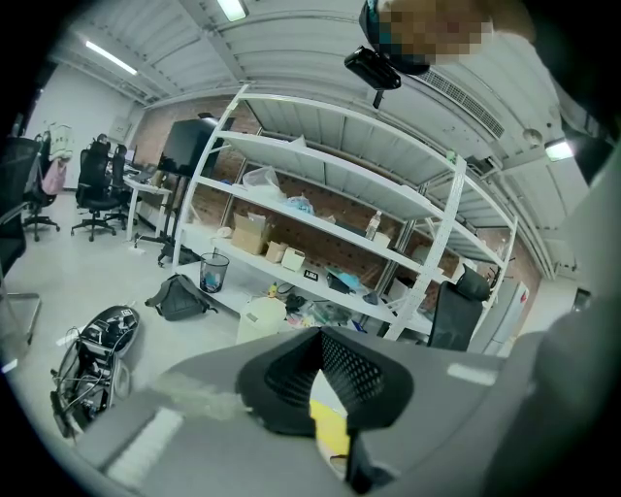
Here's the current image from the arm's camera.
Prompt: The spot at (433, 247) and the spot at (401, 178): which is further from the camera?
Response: the spot at (401, 178)

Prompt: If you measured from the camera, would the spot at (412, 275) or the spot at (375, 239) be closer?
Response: the spot at (375, 239)

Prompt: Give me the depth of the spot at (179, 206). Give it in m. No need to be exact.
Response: 1.4m

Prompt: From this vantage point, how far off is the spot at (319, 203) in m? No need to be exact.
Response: 1.5m

